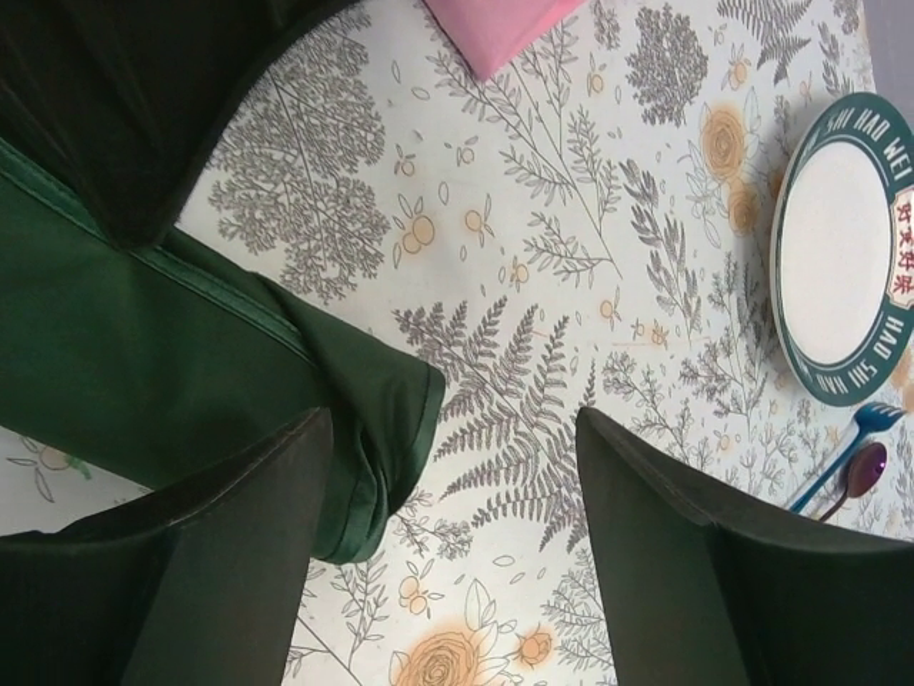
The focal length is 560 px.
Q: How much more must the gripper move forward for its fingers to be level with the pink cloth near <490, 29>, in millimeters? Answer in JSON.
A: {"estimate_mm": 149}
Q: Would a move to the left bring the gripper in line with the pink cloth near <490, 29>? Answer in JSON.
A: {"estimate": false}
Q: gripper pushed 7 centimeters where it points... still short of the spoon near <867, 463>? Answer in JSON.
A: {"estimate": true}
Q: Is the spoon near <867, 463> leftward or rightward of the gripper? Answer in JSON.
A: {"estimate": "right"}
